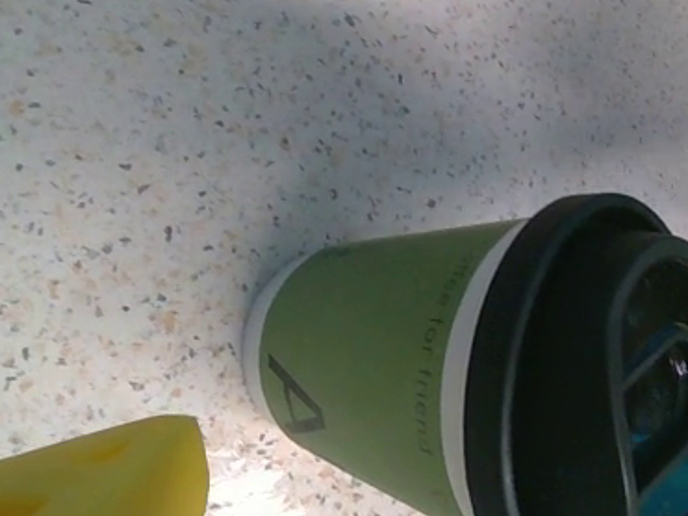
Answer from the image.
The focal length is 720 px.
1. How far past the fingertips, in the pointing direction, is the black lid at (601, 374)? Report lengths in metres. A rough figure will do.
Approx. 0.03 metres.
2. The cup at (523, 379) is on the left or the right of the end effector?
Right.
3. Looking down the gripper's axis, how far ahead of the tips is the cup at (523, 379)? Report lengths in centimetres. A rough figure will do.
Approx. 4 centimetres.
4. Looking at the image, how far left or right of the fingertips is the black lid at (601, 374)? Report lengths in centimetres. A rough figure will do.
3 centimetres to the right.
